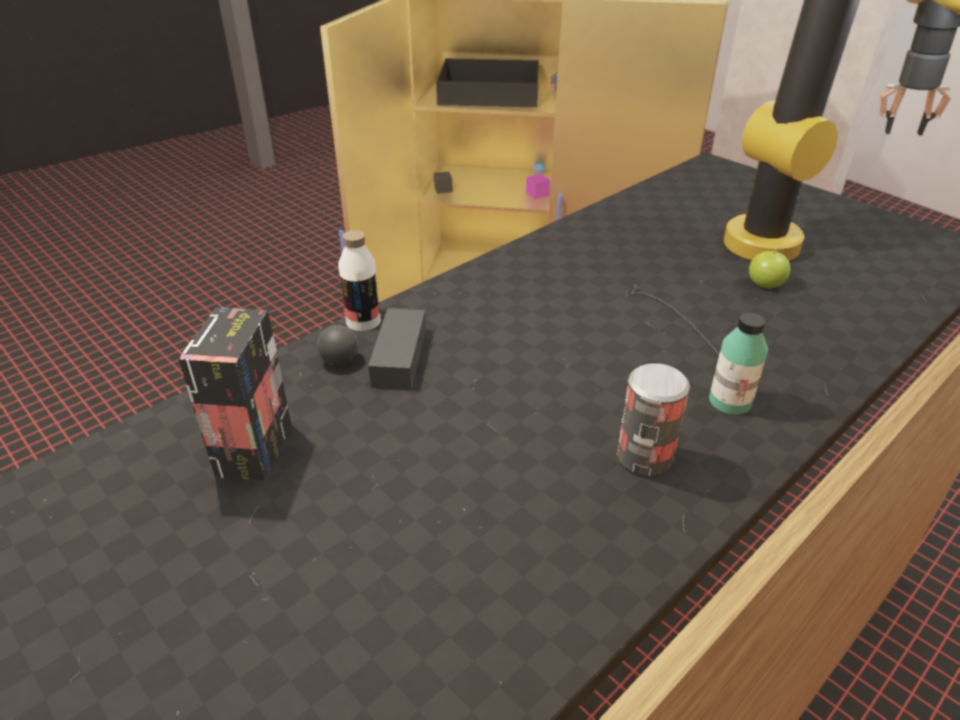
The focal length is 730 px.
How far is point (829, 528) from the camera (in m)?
0.644
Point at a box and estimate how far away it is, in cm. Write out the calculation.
Location: (237, 392)
Edges: (217, 307), (253, 479)
Span in pixels = sqrt((253 - 217)**2 + (479 - 307)**2) = 176 px
True span ~ 20.2 cm
Distance = focal length * true span / span in pixels = 730 * 20.2 / 176 = 83.8 cm
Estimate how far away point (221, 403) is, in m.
0.787
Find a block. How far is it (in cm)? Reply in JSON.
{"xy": [397, 349], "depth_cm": 100.1}
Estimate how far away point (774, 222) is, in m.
1.245
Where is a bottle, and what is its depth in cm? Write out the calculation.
Location: (740, 366)
Edges: (726, 412), (754, 313)
Span in pixels = sqrt((754 - 726)**2 + (412 - 313)**2) = 103 px
True span ~ 13.7 cm
Distance = focal length * true span / span in pixels = 730 * 13.7 / 103 = 97.1 cm
